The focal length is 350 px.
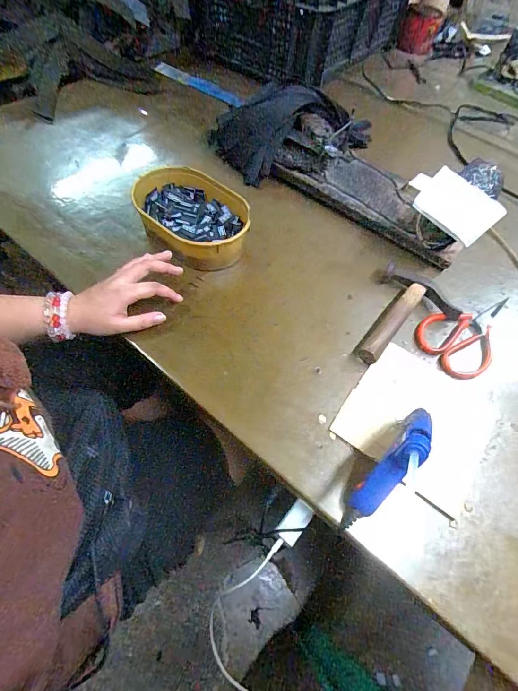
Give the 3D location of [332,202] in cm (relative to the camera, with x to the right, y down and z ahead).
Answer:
(12.9, -24.9, 60.3)

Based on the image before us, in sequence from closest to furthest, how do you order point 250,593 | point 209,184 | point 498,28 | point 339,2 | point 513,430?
point 513,430
point 209,184
point 339,2
point 250,593
point 498,28

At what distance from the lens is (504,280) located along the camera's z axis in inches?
21.52

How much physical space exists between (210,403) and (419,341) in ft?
0.983

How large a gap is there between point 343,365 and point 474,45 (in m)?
1.146

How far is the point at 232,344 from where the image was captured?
18.21 inches

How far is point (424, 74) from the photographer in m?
0.905

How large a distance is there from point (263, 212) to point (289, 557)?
2.790 feet

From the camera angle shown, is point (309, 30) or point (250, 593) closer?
point (309, 30)

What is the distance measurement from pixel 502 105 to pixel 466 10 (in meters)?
0.572

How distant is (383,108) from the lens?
2.816 feet

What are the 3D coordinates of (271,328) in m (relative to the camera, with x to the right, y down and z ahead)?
(0.017, -0.024, 0.481)

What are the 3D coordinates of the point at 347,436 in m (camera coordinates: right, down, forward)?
(0.103, 0.106, 0.403)

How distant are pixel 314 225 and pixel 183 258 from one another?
0.774 ft

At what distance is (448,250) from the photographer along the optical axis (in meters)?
0.533

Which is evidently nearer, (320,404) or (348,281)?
(320,404)

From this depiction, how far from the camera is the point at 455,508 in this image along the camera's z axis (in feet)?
1.219

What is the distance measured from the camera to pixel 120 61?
706 mm

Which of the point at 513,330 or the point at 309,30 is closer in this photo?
the point at 513,330

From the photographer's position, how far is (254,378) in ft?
1.433

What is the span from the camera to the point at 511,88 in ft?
2.883

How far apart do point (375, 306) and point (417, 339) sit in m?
0.075

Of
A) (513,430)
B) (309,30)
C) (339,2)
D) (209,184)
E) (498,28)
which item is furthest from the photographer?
(498,28)
